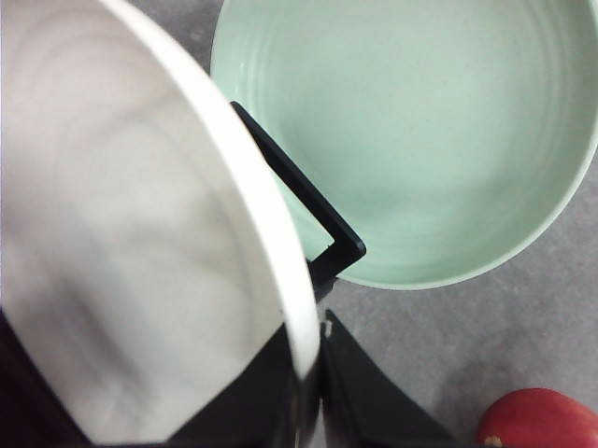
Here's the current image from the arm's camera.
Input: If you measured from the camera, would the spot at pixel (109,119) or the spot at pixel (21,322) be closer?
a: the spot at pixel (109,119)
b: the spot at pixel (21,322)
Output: a
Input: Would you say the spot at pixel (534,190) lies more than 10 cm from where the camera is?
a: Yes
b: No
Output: a
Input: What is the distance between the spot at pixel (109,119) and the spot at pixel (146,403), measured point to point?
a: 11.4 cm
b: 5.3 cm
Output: a
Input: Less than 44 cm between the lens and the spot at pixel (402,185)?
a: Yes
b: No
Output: a
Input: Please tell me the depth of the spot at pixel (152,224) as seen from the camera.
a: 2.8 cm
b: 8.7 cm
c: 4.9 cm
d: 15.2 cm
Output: d
